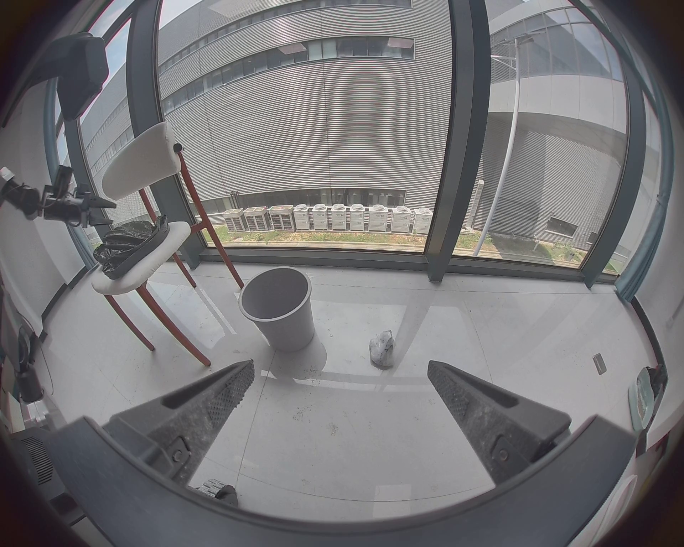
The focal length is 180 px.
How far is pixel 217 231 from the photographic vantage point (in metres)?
1.021

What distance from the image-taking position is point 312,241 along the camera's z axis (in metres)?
1.001

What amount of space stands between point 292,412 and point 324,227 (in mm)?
810

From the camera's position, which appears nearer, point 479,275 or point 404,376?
point 404,376

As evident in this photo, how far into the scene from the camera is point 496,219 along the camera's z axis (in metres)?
0.772

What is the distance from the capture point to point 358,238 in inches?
37.50

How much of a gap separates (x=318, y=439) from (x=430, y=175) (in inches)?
41.48

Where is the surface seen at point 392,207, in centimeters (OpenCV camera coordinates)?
(24.1, -31.5, 82.6)

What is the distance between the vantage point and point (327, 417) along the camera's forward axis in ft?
1.521

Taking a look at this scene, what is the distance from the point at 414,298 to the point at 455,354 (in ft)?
0.977

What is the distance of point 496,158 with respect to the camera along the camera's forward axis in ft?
1.922

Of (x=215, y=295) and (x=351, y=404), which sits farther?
(x=215, y=295)

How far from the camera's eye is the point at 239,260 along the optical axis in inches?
40.78

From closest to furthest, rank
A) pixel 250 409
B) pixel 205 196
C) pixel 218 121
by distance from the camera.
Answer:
1. pixel 250 409
2. pixel 218 121
3. pixel 205 196

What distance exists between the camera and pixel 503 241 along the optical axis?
83.6 cm

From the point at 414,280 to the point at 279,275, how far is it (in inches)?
25.03

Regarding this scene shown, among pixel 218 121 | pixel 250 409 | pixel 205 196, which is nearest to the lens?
pixel 250 409

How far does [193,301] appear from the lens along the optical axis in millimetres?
818

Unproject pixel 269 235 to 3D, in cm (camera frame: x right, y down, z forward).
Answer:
(-40.5, -21.9, 100.2)

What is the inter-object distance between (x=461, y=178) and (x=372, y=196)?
0.387 metres

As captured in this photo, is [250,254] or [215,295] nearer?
[215,295]

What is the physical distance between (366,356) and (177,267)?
136.4 centimetres

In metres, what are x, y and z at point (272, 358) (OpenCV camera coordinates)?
(-0.247, 0.306, 0.611)
